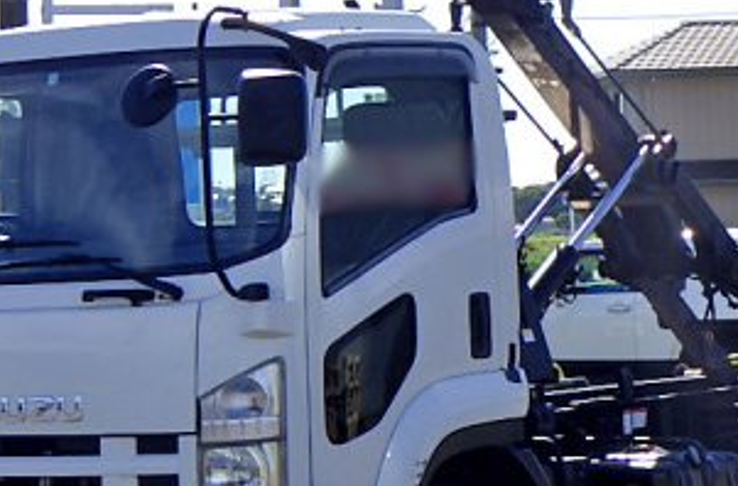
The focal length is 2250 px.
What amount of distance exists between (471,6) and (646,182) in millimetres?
1257

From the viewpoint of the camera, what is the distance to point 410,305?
8559mm

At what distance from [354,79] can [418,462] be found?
147 centimetres

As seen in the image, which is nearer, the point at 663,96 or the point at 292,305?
the point at 292,305

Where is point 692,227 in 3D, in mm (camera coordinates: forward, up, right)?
(11625, 82, 1679)

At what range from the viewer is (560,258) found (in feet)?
34.2

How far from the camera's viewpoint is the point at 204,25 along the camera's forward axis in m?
8.16

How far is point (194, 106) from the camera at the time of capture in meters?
8.32

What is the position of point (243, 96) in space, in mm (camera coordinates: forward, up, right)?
(7835, 508, -435)

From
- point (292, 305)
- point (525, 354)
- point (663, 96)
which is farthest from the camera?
point (663, 96)

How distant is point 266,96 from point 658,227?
13.7ft

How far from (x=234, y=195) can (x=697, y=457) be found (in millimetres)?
3171

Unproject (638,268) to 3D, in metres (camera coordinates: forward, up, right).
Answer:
(11.66, -0.13, 1.40)

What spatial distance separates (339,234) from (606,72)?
3159mm

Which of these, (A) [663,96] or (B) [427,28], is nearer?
(B) [427,28]

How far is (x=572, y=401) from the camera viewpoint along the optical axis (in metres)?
10.4

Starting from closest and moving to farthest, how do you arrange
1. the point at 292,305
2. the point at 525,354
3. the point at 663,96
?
the point at 292,305
the point at 525,354
the point at 663,96

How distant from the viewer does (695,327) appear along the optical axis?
11.7 meters

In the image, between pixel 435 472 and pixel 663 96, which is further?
pixel 663 96

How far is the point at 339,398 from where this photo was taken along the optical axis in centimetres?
822

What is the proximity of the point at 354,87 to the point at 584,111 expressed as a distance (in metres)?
2.74

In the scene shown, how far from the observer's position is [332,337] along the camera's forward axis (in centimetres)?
817

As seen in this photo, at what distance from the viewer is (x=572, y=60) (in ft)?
36.4
